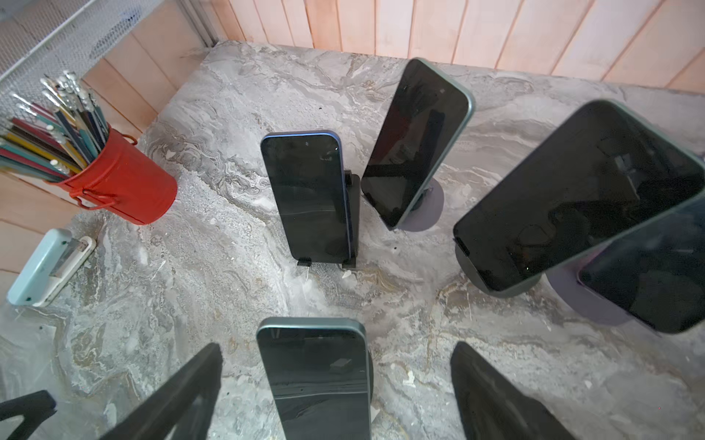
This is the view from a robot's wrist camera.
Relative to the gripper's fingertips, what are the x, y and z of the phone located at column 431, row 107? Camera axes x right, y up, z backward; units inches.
[3.1, 5.2, -4.1]
